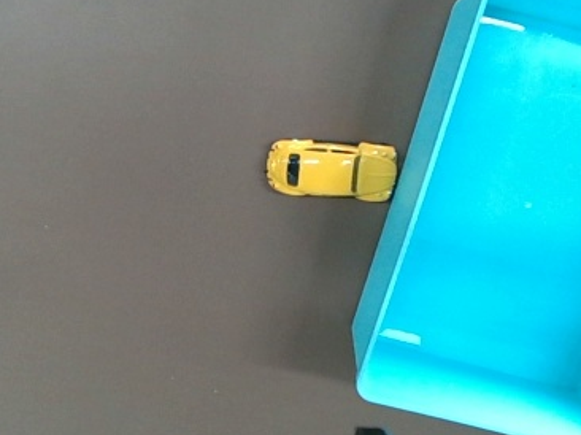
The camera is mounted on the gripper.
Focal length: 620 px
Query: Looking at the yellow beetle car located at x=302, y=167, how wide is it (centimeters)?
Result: 4.3cm.
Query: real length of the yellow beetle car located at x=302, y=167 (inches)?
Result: 4.2in.
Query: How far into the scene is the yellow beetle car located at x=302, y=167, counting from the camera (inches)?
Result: 19.7in.
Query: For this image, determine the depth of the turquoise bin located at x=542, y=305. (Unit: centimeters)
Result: 54.1cm.
